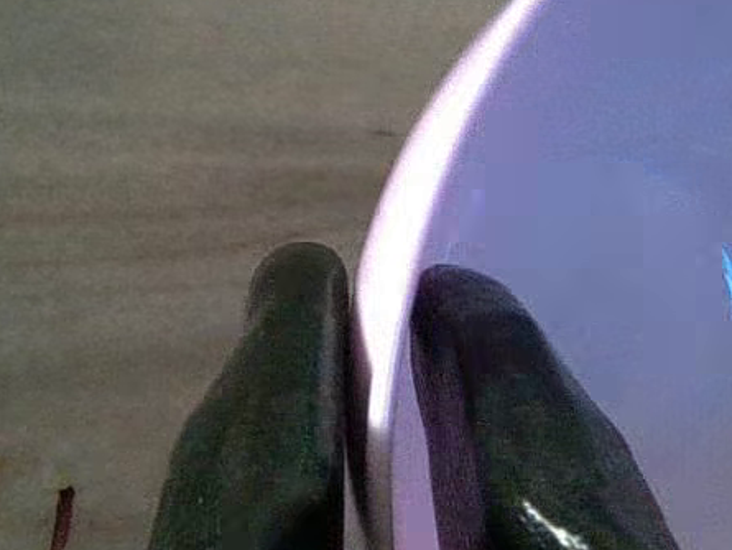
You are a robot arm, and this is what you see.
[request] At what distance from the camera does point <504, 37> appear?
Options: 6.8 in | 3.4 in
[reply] 3.4 in
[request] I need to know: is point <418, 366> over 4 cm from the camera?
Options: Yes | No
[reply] Yes
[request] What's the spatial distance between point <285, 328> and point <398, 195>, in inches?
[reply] 0.9 in
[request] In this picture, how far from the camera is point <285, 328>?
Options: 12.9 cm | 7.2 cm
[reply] 7.2 cm
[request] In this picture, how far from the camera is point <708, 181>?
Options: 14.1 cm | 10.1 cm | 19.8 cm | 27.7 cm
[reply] 14.1 cm
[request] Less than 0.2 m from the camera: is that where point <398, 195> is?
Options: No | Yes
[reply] Yes
